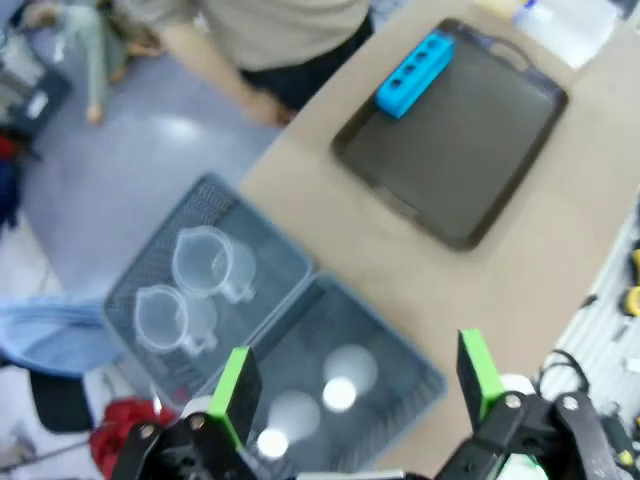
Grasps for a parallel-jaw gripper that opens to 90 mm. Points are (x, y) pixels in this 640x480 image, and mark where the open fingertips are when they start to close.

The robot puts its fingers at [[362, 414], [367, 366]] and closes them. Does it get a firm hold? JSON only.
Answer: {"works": false, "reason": "slips"}

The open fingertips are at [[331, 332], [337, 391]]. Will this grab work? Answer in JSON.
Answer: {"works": false, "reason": "finger_hits_object"}

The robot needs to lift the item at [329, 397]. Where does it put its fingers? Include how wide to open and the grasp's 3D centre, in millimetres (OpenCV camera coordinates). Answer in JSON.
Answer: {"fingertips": [[321, 378], [363, 397]], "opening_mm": 59, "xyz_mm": [24, 182, 439]}

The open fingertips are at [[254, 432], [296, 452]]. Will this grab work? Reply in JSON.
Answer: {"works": true}

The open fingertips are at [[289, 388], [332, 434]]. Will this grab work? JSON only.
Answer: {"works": false, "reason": "misses"}

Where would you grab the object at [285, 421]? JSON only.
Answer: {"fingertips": [[258, 412], [298, 458]]}

